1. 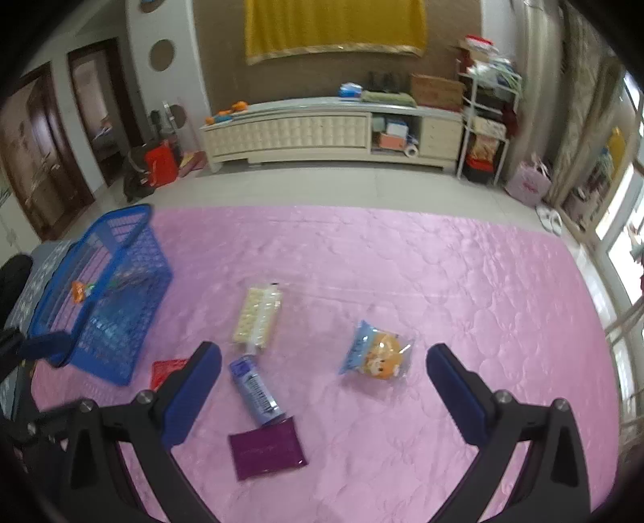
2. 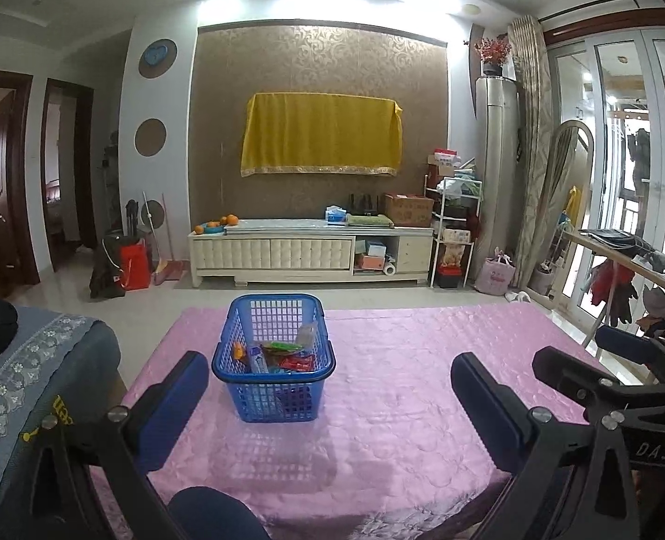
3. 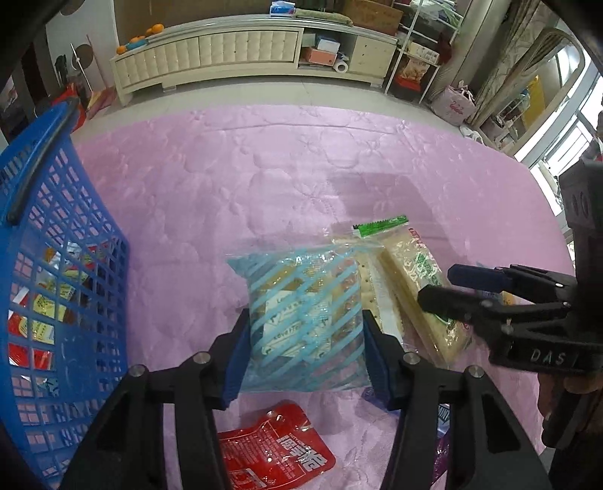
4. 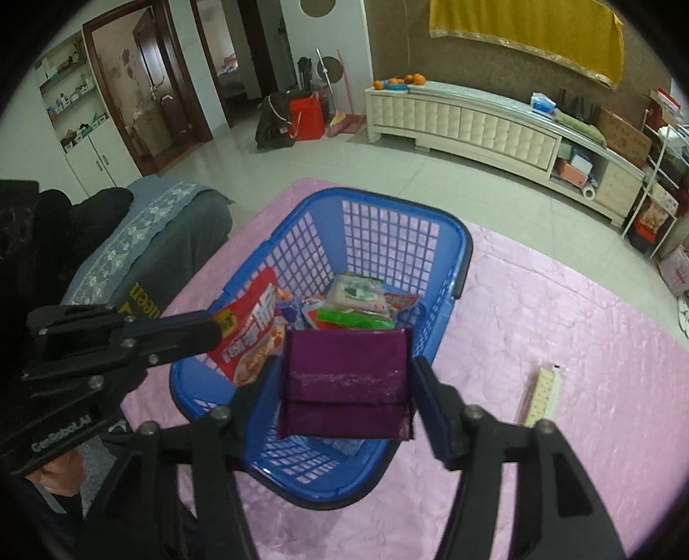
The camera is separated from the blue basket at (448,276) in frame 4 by 7.8 in.
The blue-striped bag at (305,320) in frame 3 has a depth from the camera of 3.7 in.
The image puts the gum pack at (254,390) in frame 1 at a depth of 8.7 in.
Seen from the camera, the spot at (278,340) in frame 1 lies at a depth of 11.0 in.
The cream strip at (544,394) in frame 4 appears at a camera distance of 8.4 in.
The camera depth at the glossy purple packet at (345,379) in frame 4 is 4.2 in.
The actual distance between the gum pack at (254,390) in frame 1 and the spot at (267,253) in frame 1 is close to 8.4 in.
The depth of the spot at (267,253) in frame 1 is 14.6 in.
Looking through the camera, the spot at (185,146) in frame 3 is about 7.7 in away.
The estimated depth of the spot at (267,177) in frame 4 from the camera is 55.0 in.
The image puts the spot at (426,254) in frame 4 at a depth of 10.5 in.
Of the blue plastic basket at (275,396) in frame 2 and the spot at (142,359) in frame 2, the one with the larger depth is the spot at (142,359) in frame 2.
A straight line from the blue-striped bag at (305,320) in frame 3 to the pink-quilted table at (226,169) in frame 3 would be 6.1 in long.
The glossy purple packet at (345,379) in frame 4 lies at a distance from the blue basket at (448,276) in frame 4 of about 5.2 in.
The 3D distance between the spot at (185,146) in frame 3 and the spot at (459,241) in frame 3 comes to 11.7 in.
